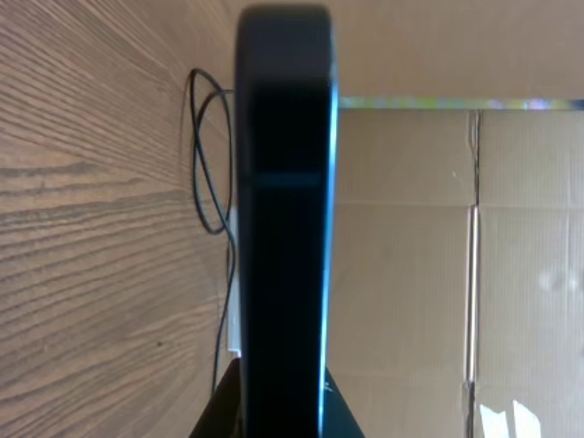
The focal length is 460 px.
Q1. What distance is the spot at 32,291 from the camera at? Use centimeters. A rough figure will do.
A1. 23 cm

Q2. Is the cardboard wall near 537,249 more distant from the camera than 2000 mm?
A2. no

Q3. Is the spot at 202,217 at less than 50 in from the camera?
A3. yes

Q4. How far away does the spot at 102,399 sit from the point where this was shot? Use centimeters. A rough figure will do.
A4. 30 cm

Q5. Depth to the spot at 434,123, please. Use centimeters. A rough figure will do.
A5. 101 cm

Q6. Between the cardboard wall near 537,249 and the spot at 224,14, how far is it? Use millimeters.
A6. 805 mm

